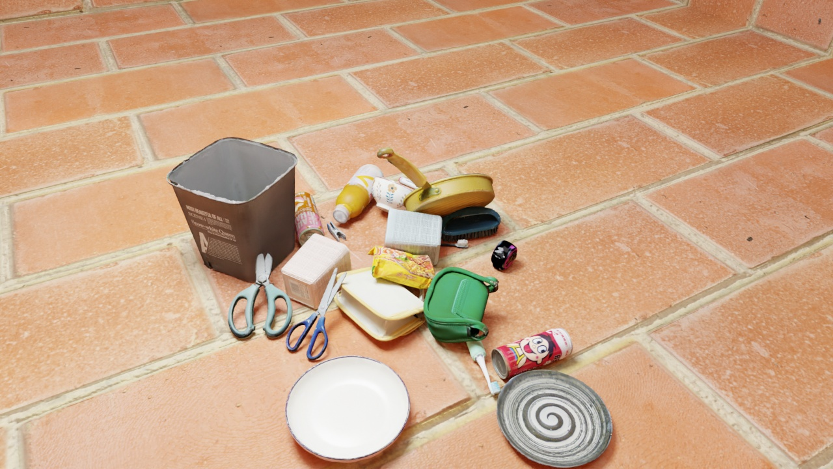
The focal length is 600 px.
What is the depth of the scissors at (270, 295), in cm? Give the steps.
Opposite edges: (268, 253), (268, 337)
Real size across the line of sight ~ 15.4 cm
Size in pixels = 337 - 253 = 84 px
Depth = focal length * real size / size in pixels = 600 * 15.4 / 84 = 110.0 cm
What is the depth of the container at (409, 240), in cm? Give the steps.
Opposite edges: (385, 232), (441, 241)
Real size across the line of sight ~ 11.5 cm
Size in pixels = sqrt((441 - 385)**2 + (241 - 232)**2) = 57 px
Depth = focal length * real size / size in pixels = 600 * 11.5 / 57 = 121.1 cm
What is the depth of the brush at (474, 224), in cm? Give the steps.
Opposite edges: (441, 226), (500, 219)
Real size across the line of sight ~ 12.9 cm
Size in pixels = sqrt((500 - 441)**2 + (226 - 219)**2) = 59 px
Depth = focal length * real size / size in pixels = 600 * 12.9 / 59 = 131.2 cm
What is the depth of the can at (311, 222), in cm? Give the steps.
Opposite edges: (296, 193), (307, 239)
Real size across the line of sight ~ 10.5 cm
Size in pixels = sqrt((307 - 296)**2 + (239 - 193)**2) = 47 px
Depth = focal length * real size / size in pixels = 600 * 10.5 / 47 = 134.0 cm
